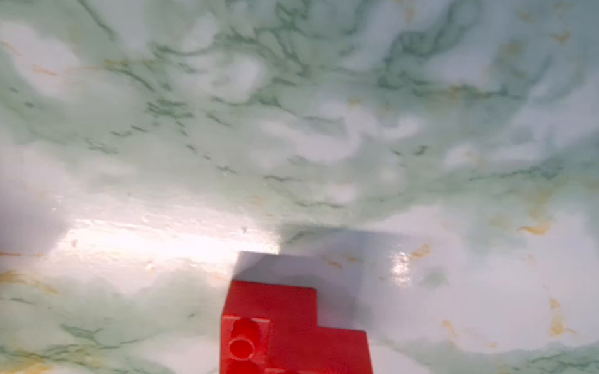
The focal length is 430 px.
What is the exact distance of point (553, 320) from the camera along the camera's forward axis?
154mm

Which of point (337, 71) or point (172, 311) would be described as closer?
point (337, 71)

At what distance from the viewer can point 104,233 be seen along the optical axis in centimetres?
14.0

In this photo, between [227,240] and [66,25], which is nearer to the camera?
[66,25]

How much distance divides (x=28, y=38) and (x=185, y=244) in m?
0.07

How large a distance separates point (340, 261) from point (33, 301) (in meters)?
0.11

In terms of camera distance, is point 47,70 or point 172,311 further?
point 172,311

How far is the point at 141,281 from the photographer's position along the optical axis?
147mm

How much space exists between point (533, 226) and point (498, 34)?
0.06 metres

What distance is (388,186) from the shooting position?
0.14 meters

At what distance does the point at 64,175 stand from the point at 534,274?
0.16 meters

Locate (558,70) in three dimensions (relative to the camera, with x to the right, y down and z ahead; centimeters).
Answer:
(7.2, -3.0, 12.4)

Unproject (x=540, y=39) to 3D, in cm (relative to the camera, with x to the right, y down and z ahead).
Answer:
(6.5, -3.7, 12.1)

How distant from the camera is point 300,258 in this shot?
0.474ft

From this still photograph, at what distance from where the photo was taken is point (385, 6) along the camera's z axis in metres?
0.12

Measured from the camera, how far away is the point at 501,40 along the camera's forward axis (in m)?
0.12

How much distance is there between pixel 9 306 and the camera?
0.493 ft

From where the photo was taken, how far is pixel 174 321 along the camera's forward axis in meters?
0.15

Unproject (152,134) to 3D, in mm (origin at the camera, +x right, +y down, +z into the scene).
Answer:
(-45, -15, 129)

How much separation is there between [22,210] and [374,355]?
13.4cm

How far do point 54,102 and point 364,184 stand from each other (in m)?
0.10
